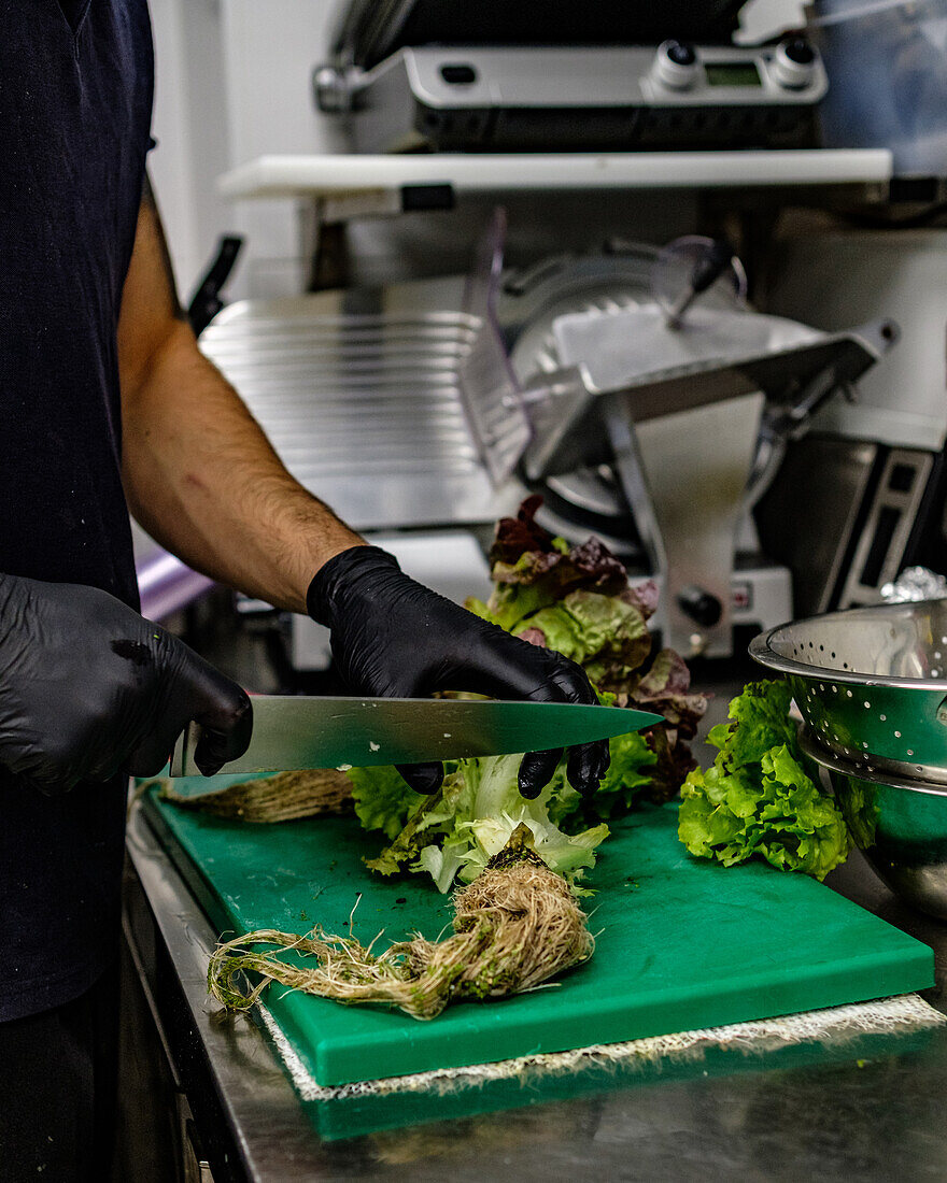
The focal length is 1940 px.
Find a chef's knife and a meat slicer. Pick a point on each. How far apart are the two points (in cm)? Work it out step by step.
Chef's knife: pixel (405, 730), depth ≈ 103.4 cm
Meat slicer: pixel (660, 415), depth ≈ 153.4 cm
Gap in the image plane ≈ 28.1 cm
Depth gap = 153.4 - 103.4 = 50.0 cm
Straight-line distance = √(gap in the image plane² + depth gap²) = √(28.1² + 50.0²) = 57.4 cm
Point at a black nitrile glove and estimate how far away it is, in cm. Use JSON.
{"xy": [441, 658], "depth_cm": 106.8}
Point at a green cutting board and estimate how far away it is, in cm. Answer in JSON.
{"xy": [615, 996], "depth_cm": 94.6}
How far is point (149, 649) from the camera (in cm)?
97.6
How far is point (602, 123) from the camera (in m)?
1.591
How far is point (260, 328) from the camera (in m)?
1.719
